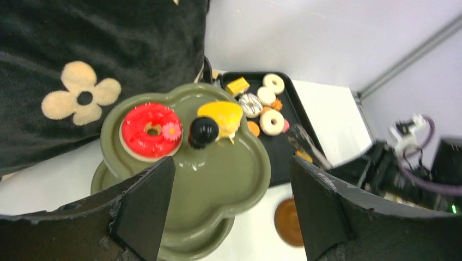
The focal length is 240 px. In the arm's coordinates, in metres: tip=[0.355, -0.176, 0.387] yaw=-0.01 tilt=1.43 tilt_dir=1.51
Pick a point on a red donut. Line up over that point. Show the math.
Red donut: pixel (151, 128)
Going straight down, the gripper lands at: (194, 207)
Gap right in the picture ≈ -0.058 m
Gap up in the picture ≈ 0.079 m
Picture right, in the arm's axes = (cos(yaw), sin(yaw)) = (cos(-0.01), sin(-0.01)) = (1.000, -0.010)
Picture up, in the arm's axes = (-sin(yaw), cos(yaw)) = (0.010, 1.000)
Move = gap right * picture right + gap up * picture up = -0.058 * (1.000, -0.010) + 0.079 * (0.010, 1.000) = (-0.057, 0.080) m
Goal = tip + move = (0.355, -0.176) + (-0.057, 0.080) = (0.298, -0.096) m
Distance to move = sqrt((-0.057)^2 + 0.080^2) = 0.098 m
Lined up before the move (within 0.02 m)? 0.098 >= 0.02, so no
